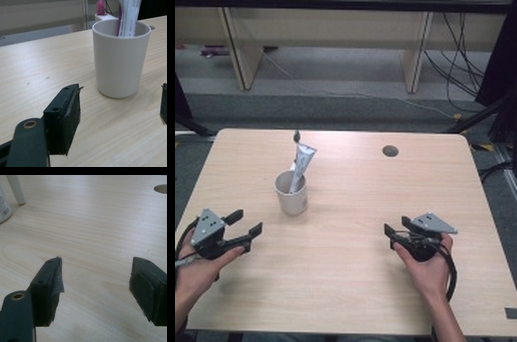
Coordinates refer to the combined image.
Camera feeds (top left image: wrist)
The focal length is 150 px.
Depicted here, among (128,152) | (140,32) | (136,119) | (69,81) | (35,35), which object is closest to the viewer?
(128,152)

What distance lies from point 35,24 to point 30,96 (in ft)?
4.630

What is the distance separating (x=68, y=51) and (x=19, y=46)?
0.448ft

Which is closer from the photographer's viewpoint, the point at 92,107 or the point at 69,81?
the point at 92,107

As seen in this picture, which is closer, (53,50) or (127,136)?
(127,136)

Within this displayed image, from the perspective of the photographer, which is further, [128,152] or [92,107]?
[92,107]

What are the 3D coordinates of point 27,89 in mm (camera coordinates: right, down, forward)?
(-88, 9, 258)

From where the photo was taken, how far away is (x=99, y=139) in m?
0.165

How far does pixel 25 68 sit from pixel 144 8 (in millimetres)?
1358

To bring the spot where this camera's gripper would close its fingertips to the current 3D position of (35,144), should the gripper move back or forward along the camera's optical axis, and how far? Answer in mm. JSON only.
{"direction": "back", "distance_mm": 52}

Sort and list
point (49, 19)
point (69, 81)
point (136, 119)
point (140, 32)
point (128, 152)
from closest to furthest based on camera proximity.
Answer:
1. point (128, 152)
2. point (136, 119)
3. point (140, 32)
4. point (69, 81)
5. point (49, 19)

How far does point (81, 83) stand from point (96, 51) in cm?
7.7

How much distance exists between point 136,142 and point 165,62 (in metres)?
0.202

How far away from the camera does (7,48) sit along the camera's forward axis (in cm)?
40.3

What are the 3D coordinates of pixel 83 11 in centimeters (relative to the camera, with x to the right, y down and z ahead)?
(0.7, -73.3, 154.6)

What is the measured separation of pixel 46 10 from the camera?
144.1 centimetres

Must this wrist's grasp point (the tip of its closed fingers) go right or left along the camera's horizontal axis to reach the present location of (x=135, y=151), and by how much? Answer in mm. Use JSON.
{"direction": "right", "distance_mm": 25}

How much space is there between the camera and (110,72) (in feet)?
0.639

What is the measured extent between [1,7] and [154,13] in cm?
128.3

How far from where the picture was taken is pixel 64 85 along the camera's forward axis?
258mm

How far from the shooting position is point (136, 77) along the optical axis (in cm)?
19.9

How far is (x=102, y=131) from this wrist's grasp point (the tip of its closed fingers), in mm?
80

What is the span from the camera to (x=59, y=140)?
0.243 ft

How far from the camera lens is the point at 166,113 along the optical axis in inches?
3.38

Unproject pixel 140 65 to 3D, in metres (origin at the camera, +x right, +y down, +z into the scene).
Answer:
(0.074, -0.023, 0.189)

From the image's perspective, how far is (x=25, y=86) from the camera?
0.265 m

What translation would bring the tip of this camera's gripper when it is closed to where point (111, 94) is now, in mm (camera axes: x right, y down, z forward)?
(12, 10, 110)
